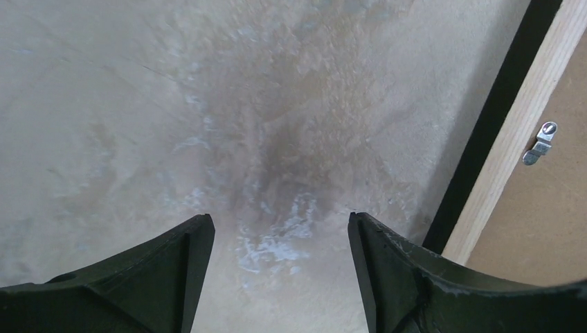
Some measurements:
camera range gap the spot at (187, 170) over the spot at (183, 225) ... 47 millimetres.
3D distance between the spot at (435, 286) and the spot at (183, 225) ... 96 millimetres.
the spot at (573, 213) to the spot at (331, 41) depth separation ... 24 millimetres.
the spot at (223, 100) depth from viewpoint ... 155 millimetres.
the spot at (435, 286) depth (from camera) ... 64 millimetres.
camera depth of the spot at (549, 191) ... 165 millimetres.
